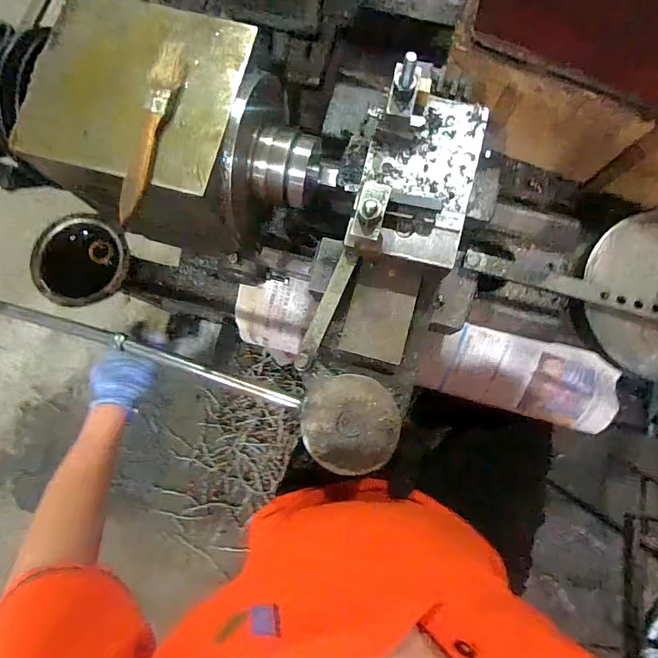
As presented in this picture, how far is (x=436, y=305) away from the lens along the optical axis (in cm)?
46.5

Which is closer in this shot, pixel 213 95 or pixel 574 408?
pixel 213 95

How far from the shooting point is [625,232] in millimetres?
461

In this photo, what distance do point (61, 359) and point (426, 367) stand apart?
129.1 cm

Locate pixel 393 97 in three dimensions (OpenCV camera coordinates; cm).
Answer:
(6.2, -22.1, 39.7)

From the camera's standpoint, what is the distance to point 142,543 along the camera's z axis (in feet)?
4.072

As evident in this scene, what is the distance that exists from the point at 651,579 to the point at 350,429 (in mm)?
550

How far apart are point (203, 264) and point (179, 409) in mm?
804

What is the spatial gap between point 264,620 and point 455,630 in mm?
114

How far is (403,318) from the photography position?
449mm

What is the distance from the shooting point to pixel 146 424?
1.272 metres

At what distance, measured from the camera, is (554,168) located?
1.961 feet

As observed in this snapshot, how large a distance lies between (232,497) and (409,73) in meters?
1.216

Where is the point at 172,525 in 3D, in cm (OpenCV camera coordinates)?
(-47.0, 59.1, 125.1)

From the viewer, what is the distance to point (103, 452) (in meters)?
0.485

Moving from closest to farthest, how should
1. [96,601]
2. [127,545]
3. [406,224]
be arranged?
[96,601], [406,224], [127,545]

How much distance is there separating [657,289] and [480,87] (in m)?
0.315

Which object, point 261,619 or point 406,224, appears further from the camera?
point 406,224

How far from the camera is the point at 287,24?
0.513m

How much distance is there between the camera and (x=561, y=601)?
2.392 ft

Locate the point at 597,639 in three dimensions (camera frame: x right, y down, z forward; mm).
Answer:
(421, 488, 653)

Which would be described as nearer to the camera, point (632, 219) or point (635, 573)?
point (632, 219)

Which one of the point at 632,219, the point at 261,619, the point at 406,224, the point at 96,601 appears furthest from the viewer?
the point at 632,219
